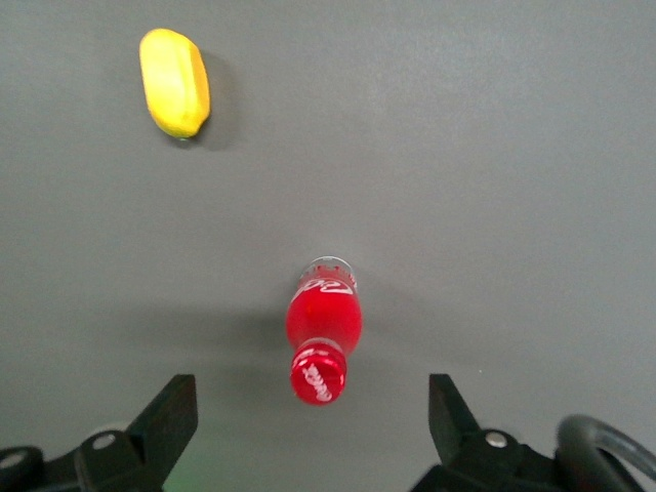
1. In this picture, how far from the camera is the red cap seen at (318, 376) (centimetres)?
18.5cm
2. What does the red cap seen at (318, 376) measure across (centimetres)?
2.6cm
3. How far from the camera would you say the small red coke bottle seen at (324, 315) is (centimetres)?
23.3cm
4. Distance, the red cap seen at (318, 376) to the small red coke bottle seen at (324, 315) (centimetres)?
5.3cm
